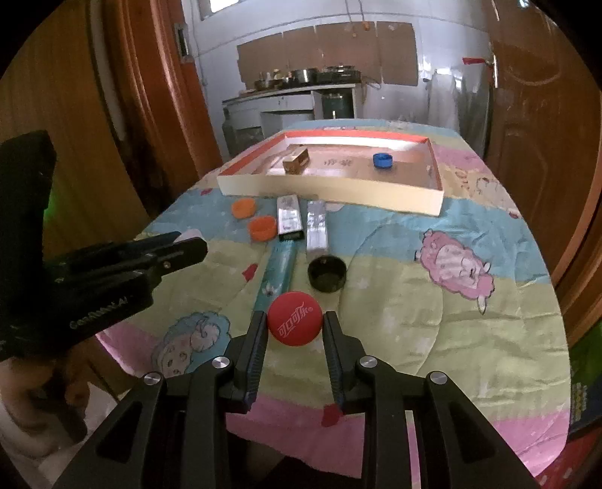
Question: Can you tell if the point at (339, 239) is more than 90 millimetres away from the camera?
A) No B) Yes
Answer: B) Yes

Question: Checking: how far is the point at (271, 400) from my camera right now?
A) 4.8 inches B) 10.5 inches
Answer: A) 4.8 inches

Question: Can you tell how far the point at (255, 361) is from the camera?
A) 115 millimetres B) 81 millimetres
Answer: B) 81 millimetres

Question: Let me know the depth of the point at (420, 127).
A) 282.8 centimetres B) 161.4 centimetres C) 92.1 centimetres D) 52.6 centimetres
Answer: D) 52.6 centimetres

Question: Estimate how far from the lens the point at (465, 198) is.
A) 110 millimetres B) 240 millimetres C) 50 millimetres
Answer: B) 240 millimetres

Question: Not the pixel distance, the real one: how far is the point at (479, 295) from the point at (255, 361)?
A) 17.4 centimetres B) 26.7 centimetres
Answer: A) 17.4 centimetres

